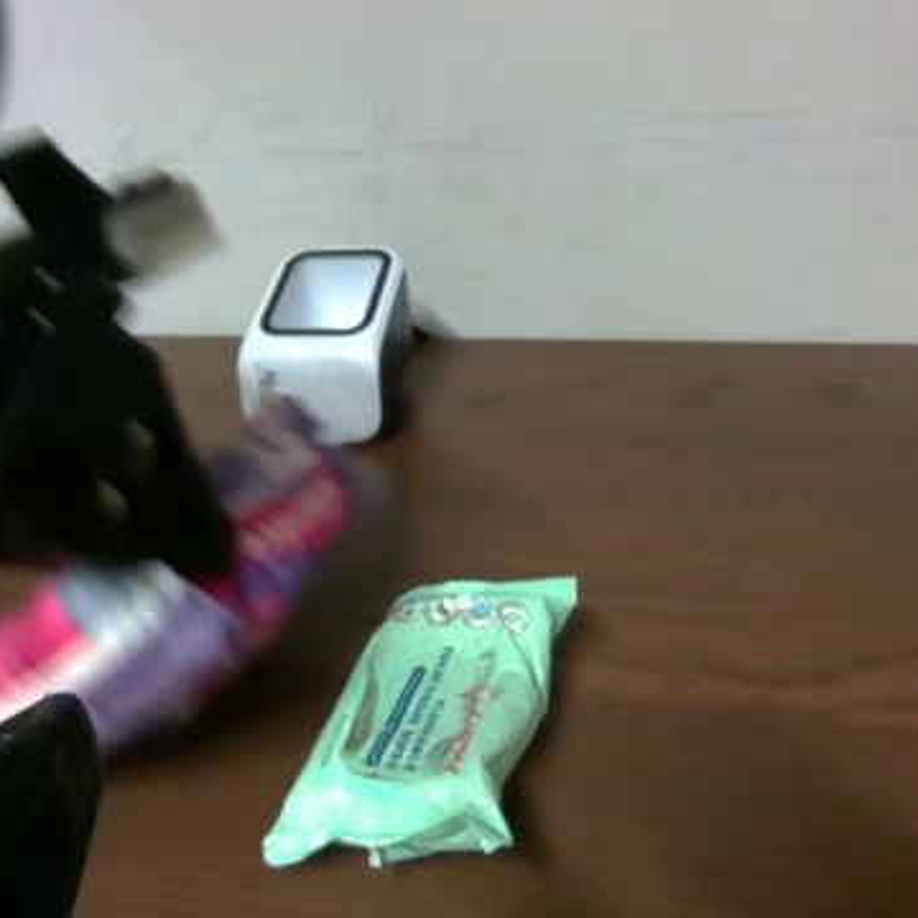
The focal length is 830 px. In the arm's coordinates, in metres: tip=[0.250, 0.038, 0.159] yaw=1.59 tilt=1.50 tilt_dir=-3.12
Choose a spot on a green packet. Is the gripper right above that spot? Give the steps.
Green packet: pixel (439, 710)
Going straight down, the gripper lands: below the picture
Gap right in the picture: about -0.029 m
Gap up in the picture: about 0.139 m
Picture right, in the arm's axes = (cos(yaw), sin(yaw)) = (cos(1.59), sin(1.59)) = (-0.019, 1.000)
Picture up, in the arm's axes = (-sin(yaw), cos(yaw)) = (-1.000, -0.019)
Move = gap right * picture right + gap up * picture up = -0.029 * (-0.019, 1.000) + 0.139 * (-1.000, -0.019) = (-0.138, -0.032) m
Target = tip + move = (0.250, 0.038) + (-0.138, -0.032) = (0.112, 0.006) m
Distance to move = sqrt((-0.138)^2 + (-0.032)^2) = 0.142 m
Lined up (within 0.02 m)? 0.142 >= 0.02, so no
